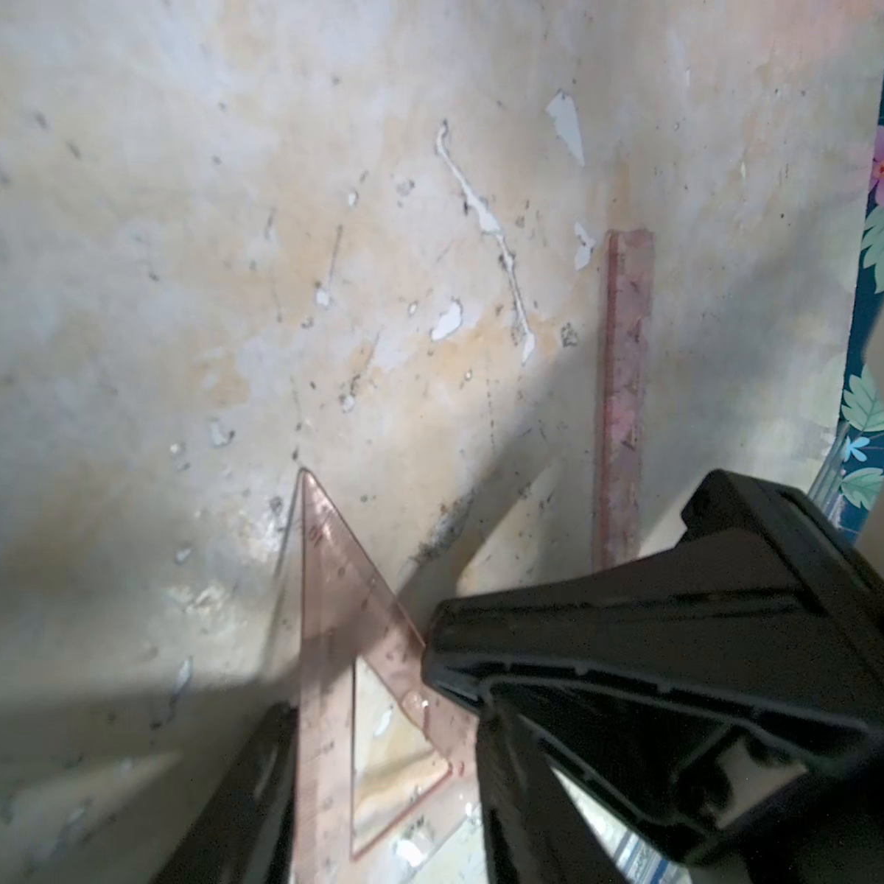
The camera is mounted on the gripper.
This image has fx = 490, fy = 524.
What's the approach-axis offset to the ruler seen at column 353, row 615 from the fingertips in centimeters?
1.5 centimetres
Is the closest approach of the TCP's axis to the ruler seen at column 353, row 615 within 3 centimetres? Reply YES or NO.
YES
